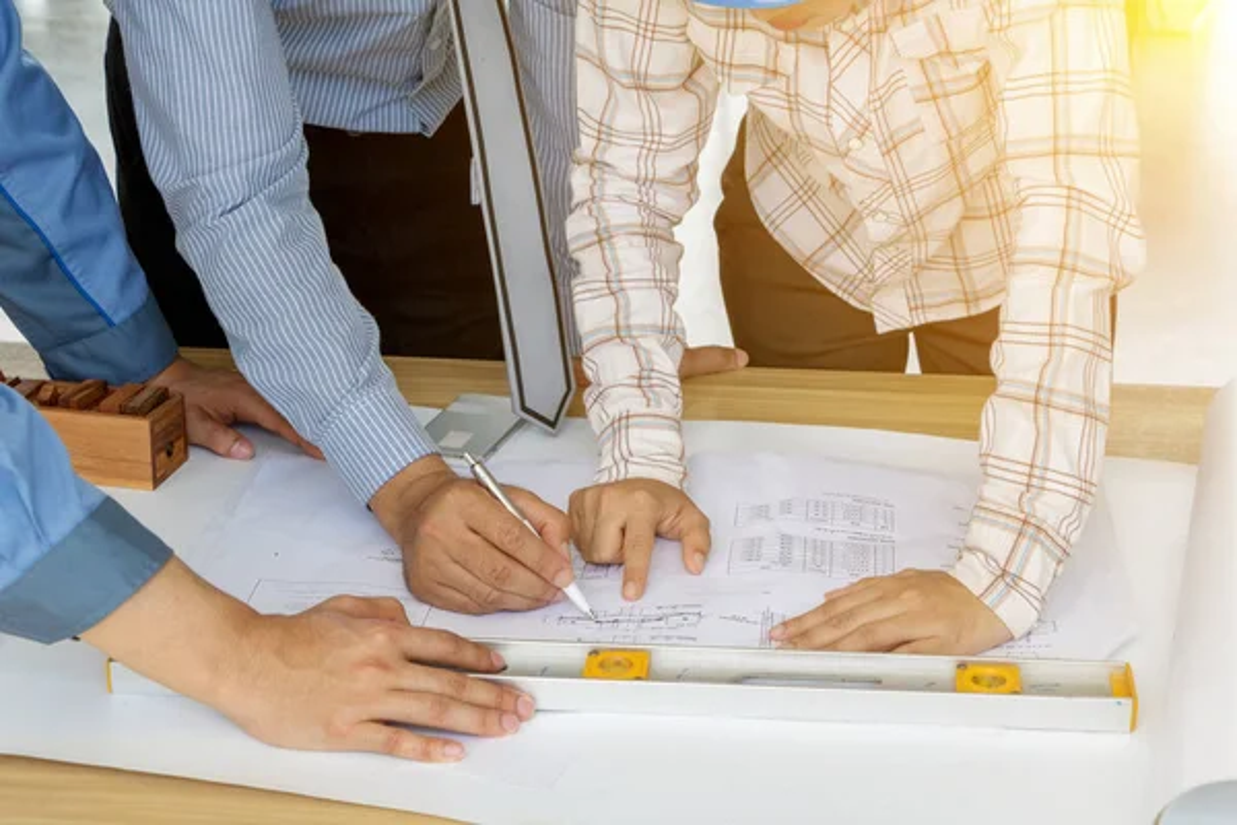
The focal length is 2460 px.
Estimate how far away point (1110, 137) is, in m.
1.36
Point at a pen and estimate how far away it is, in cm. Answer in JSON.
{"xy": [518, 514], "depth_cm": 146.1}
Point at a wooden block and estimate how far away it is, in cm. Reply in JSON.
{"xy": [124, 444], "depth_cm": 155.2}
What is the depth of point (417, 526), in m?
1.45
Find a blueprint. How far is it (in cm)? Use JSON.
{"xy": [724, 603], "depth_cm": 140.0}
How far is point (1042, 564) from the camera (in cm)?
137.6
